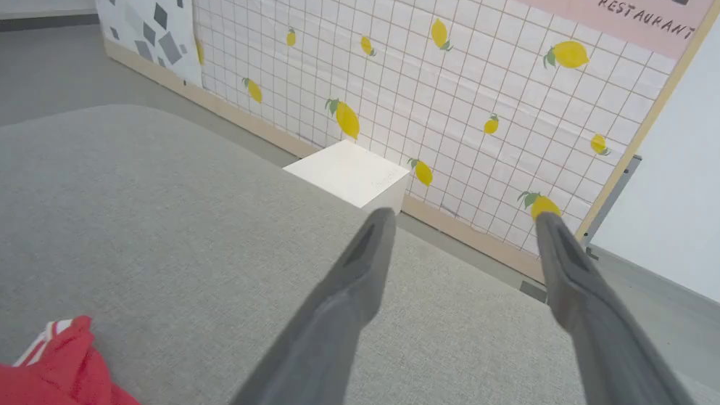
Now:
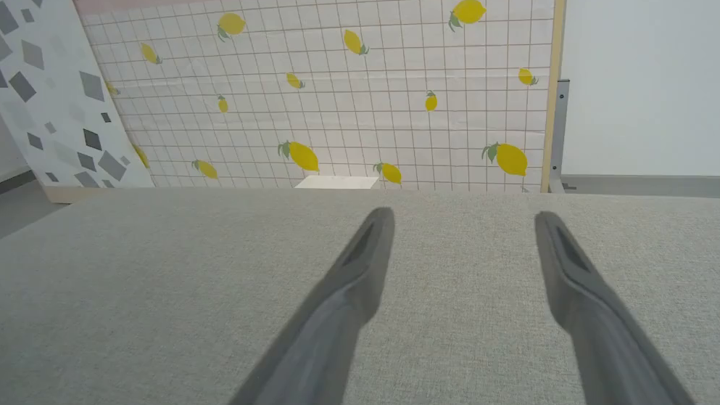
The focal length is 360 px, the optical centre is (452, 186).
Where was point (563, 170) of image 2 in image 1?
[593, 240]
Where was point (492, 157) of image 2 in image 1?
[528, 204]
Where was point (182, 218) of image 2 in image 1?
[188, 192]
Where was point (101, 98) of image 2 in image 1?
out of view
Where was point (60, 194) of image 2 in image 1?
[117, 51]
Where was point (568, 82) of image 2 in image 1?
[639, 160]
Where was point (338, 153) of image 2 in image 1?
[381, 132]
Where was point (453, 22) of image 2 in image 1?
[549, 59]
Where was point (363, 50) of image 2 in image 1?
[446, 46]
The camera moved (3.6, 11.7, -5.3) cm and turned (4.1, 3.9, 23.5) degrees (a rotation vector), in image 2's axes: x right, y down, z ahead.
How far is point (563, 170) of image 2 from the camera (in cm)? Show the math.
Same point in image 1: (593, 240)
Lens distortion: small
With the camera's turn undone = (593, 240) rotated by (-4.1, -3.9, -23.5) degrees = (582, 209)
Disparity in y = 209 - 170 = 39 px
Pixels from centre = 209 - 186 = 23 px
Depth = (focal length · move down - pixels from centre · move ahead) / disparity = (360 · 11.7 - 23 · (-5.3)) / 39 = (4212 - (-121.9)) / 39 = 4333.9 / 39 = 111.1 cm
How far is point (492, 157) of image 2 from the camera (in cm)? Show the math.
Same point in image 1: (528, 204)
Lens distortion: small
With the camera's turn undone = (528, 204) rotated by (-4.1, -3.9, -23.5) degrees = (510, 202)
Disparity in y = 202 - 157 = 45 px
Pixels from centre = 202 - 186 = 16 px
Depth = (focal length · move down - pixels from centre · move ahead) / disparity = (360 · 11.7 - 16 · (-5.3)) / 45 = (4212 - (-84.8)) / 45 = 4296.8 / 45 = 95.5 cm
